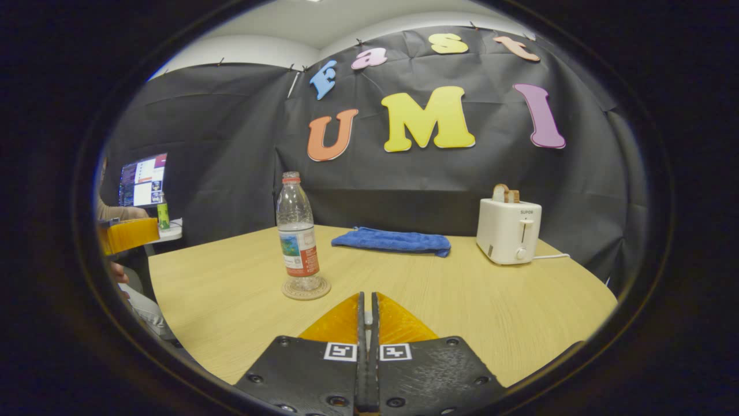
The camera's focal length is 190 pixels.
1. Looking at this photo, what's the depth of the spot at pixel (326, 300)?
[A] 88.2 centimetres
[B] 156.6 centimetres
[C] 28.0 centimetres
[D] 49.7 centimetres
C
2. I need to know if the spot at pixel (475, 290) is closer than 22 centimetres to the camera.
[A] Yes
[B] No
B
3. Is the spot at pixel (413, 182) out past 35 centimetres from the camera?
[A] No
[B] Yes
B
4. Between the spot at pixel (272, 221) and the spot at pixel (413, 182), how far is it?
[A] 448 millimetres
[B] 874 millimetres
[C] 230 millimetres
B
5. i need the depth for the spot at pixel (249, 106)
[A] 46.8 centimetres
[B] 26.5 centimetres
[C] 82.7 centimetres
C
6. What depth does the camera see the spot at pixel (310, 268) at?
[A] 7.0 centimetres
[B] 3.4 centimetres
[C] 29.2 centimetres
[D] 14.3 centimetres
C
